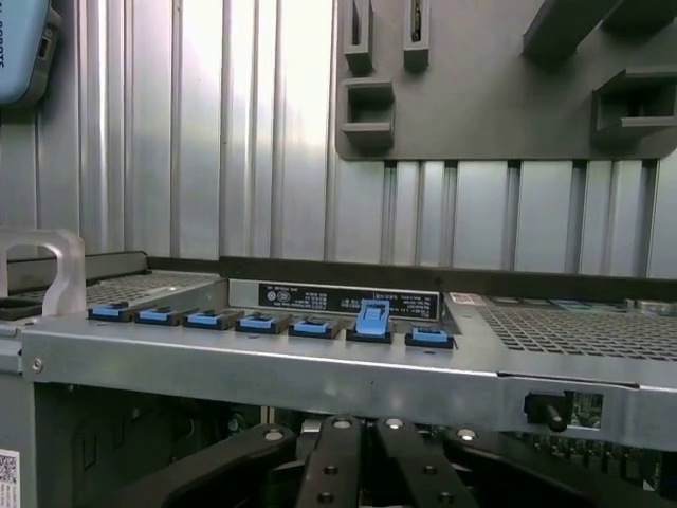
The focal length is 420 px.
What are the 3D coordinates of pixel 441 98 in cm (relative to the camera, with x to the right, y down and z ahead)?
(6.9, -10.5, 27.3)

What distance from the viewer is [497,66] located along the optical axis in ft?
0.87

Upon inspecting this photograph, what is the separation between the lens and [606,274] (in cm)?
26.5

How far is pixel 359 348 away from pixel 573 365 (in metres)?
0.07

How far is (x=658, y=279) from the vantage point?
24.6 cm

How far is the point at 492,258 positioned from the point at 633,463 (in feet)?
0.48

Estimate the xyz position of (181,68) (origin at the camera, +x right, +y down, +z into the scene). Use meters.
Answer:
(-0.115, -0.140, 0.304)

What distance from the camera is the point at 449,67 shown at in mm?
271

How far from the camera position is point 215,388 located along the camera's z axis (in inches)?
5.18

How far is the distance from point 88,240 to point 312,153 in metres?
0.19

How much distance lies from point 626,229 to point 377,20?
212 millimetres

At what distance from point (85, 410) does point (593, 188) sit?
0.31 metres

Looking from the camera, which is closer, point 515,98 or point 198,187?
point 515,98

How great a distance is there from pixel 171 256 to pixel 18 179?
147 millimetres

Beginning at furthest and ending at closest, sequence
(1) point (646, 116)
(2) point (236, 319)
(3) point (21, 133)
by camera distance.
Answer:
(3) point (21, 133) > (1) point (646, 116) > (2) point (236, 319)

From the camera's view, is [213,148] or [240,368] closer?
[240,368]

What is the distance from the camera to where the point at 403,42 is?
0.834 ft

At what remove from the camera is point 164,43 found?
30.5 cm

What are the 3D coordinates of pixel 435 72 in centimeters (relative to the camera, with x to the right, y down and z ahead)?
(6.4, -12.3, 27.3)

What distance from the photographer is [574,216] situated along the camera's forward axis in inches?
10.54

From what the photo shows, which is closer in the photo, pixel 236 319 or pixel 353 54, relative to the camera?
pixel 236 319

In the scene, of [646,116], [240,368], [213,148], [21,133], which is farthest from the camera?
[21,133]

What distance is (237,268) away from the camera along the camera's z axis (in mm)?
296
